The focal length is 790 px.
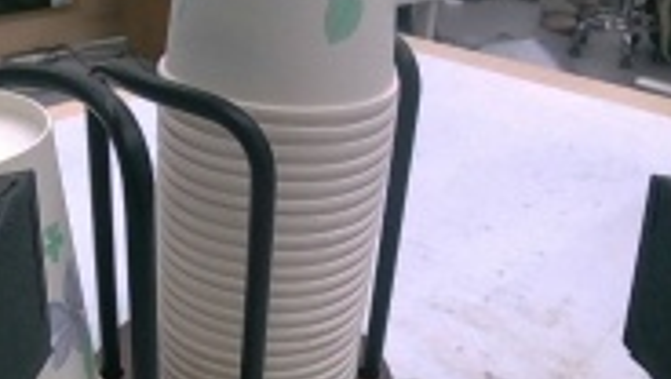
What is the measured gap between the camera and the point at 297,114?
20.8cm

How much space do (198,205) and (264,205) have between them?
0.124 ft

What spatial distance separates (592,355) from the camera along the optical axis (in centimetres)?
32.8

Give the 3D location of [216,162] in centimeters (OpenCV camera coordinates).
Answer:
(-3.3, -0.7, 21.7)

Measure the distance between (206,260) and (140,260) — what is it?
2.31 inches

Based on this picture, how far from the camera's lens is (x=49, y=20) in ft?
9.203

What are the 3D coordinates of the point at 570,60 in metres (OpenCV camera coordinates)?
(0.901, -0.500, 3.169)

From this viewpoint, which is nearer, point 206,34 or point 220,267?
point 206,34

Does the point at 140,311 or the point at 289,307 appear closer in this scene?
the point at 140,311

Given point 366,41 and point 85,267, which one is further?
point 85,267

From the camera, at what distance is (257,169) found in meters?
0.190

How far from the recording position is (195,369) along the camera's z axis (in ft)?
0.814

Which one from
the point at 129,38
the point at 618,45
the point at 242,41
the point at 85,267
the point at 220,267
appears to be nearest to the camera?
the point at 242,41

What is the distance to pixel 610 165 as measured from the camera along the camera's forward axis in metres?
0.518

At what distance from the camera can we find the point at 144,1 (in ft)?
9.016

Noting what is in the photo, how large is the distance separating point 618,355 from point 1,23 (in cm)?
275.0

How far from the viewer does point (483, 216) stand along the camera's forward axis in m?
0.435

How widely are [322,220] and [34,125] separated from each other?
94mm

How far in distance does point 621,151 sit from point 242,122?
1.354 feet

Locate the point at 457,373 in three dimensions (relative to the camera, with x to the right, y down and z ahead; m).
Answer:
(0.047, 0.071, 0.310)

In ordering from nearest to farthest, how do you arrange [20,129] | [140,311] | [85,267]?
[20,129], [140,311], [85,267]

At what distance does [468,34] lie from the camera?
11.054 ft

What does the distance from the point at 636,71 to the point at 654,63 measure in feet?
0.659
